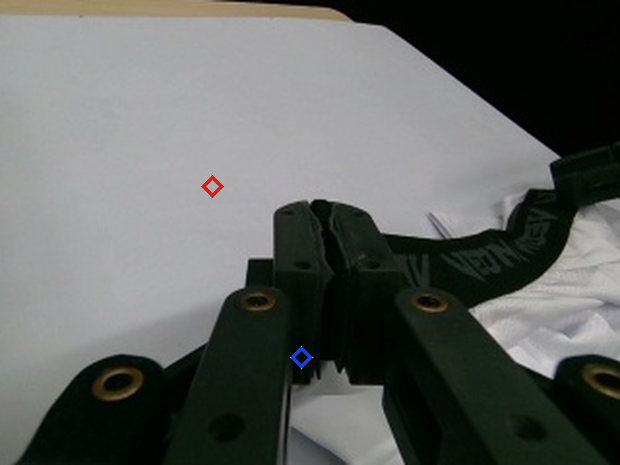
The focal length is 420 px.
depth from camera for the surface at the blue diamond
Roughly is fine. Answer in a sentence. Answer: Relative to the camera, the surface at the blue diamond sits at a depth of 3 inches.
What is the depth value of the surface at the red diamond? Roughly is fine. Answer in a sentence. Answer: The camera sees the surface at the red diamond at a depth of 10 inches.
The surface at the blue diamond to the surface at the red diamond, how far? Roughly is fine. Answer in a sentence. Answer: From the surface at the blue diamond to the surface at the red diamond it is 8 inches.
